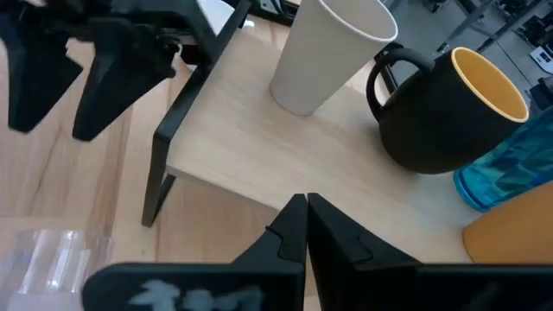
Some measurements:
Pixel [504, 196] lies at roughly 11.6in from the camera.
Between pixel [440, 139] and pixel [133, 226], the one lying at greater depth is pixel [133, 226].
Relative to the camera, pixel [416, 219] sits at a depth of 10.7in.
